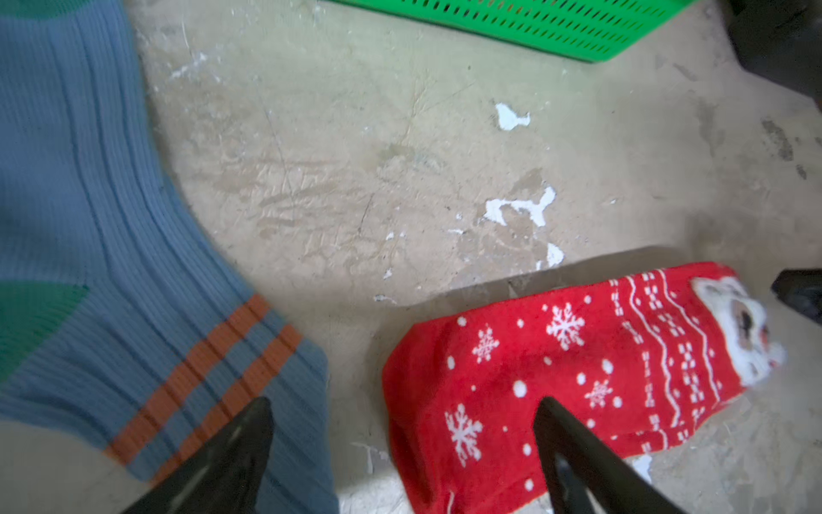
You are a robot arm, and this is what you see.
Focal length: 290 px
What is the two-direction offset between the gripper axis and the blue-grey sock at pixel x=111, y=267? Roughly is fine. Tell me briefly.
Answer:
Move 11 cm left and 3 cm up.
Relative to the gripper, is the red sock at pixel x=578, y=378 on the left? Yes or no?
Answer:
No.
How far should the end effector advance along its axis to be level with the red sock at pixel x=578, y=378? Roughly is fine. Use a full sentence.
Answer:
Moving straight along its axis, the tool tip reaches the level of the red sock at pixel x=578, y=378 after 4 cm.
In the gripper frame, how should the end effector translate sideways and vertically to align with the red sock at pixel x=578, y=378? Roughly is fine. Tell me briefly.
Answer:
Go 9 cm right and 3 cm down.
